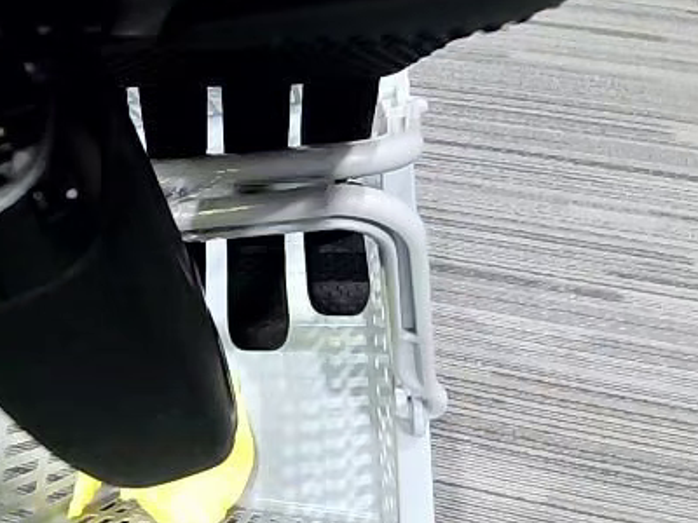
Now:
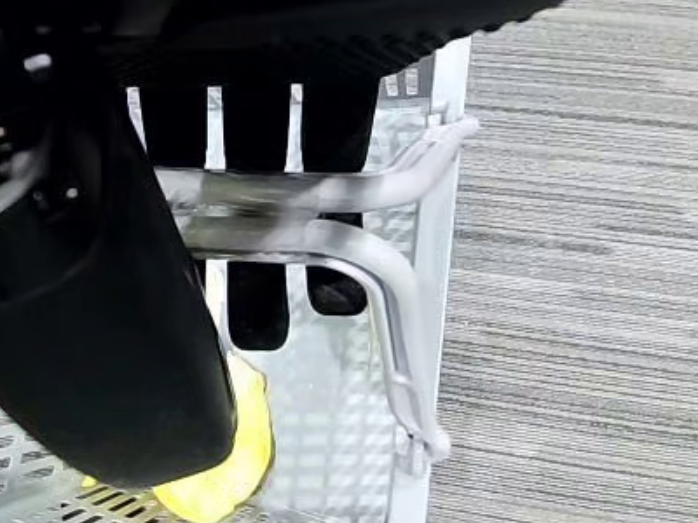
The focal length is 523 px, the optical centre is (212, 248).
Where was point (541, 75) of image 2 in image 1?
[555, 121]
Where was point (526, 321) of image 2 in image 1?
[538, 364]
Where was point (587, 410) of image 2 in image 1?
[598, 458]
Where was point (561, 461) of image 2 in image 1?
[571, 508]
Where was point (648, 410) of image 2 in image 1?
[658, 460]
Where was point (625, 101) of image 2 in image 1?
[637, 151]
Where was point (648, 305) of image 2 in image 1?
[658, 354]
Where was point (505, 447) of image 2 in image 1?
[515, 491]
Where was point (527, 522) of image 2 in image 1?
out of view
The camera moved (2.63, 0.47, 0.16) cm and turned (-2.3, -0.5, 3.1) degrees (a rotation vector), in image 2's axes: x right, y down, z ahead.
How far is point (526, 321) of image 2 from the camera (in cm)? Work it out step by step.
Match in image 1: (538, 364)
Lens distortion: small
Corrected for the turn = (538, 364) rotated by (2.3, 0.5, -3.1) degrees = (547, 325)
Parallax in x = 547 − 526 = 21 px
Pixels from centre = 547 − 212 = 335 px
Depth = (focal length × move right − pixels from centre × move ahead) / parallax = (523 × 2.63 − 335 × 0.16) / 21 = (1375.49 − 53.6) / 21 = 1321.89 / 21 = 62.9 cm
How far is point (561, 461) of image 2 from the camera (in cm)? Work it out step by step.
Match in image 1: (571, 508)
Lens distortion: small
Corrected for the turn = (571, 508) rotated by (2.3, 0.5, -3.1) degrees = (584, 464)
Parallax in x = 584 − 561 = 23 px
Pixels from centre = 584 − 212 = 372 px
Depth = (focal length × move right − pixels from centre × move ahead) / parallax = (523 × 2.63 − 372 × 0.16) / 23 = (1375.49 − 59.52) / 23 = 1315.97 / 23 = 57.2 cm
